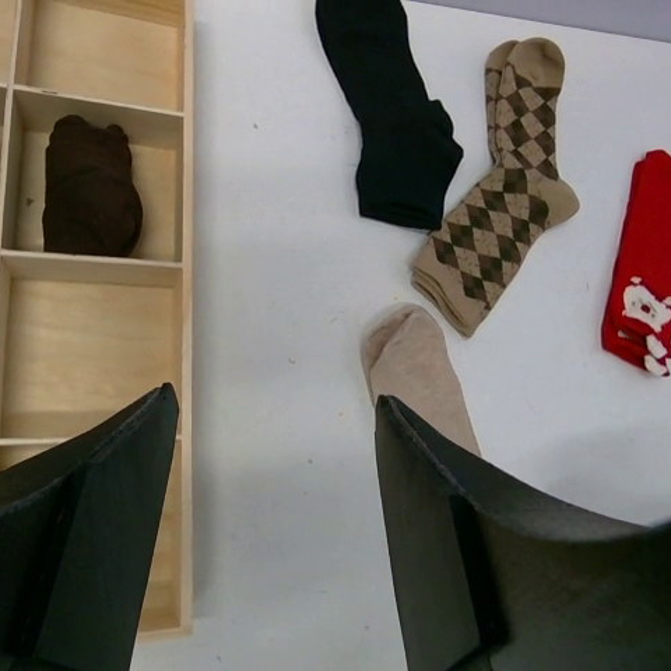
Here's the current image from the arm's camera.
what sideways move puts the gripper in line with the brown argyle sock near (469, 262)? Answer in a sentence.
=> The horizontal offset in the image from the tool tip to the brown argyle sock near (469, 262) is 0.152 meters right.
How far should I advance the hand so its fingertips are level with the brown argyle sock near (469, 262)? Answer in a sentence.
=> The along-axis distance from the fingertips to the brown argyle sock near (469, 262) works out to 0.275 meters.
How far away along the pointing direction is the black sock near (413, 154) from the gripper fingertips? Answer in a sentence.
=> Projected onto the approach axis, the distance from the fingertips to the black sock near (413, 154) comes to 0.340 meters.
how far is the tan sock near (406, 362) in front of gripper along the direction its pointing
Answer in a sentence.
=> The fingertips would come level with the tan sock near (406, 362) after a forward move of 0.186 meters.
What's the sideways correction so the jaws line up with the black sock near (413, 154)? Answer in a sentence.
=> The off-center distance of the black sock near (413, 154) from the gripper centerline is 0.101 meters right.
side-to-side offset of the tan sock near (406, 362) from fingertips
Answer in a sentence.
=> The arm's lateral step to align the jaws with the tan sock near (406, 362) is 0.091 meters right.
